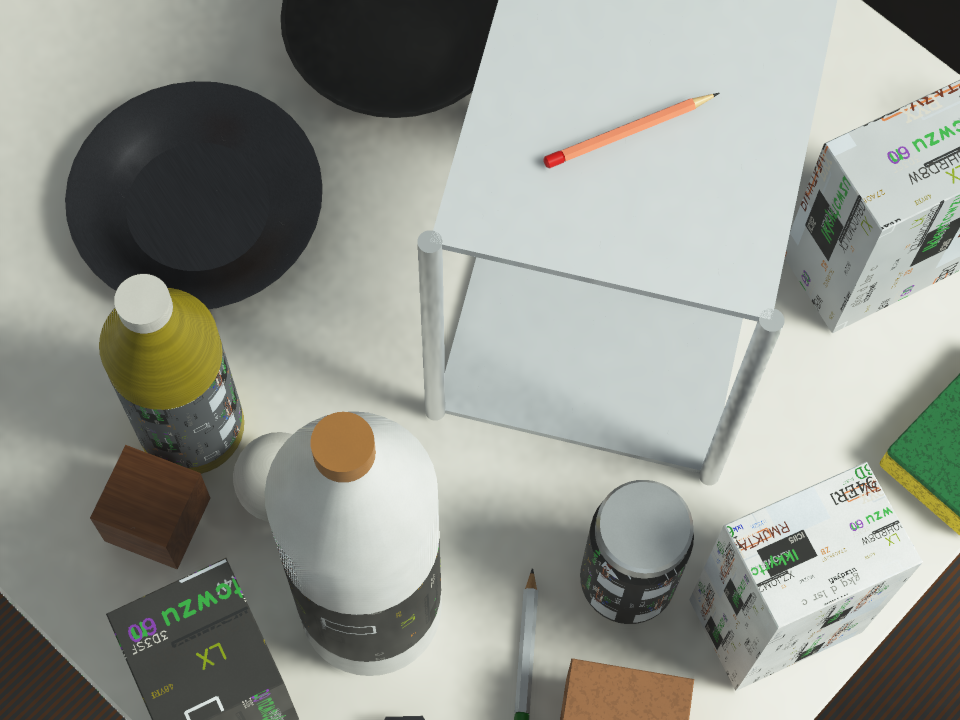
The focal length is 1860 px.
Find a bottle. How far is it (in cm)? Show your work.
Pixel: (171, 374)
Opposite edges: (119, 397), (223, 348)
Apparent size = √((223 − 119)² + (397 − 348)²) = 115 px
Real size ≈ 6.6 cm
Depth = focal length × real size ÷ apparent size = 1860 × 6.6 ÷ 115 = 106.7 cm
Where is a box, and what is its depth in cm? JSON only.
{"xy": [881, 211], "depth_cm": 109.1}
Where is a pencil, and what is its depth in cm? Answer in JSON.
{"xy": [526, 649], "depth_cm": 114.2}
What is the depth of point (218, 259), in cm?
124.3
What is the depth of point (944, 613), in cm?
191.4
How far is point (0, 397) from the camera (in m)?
1.209
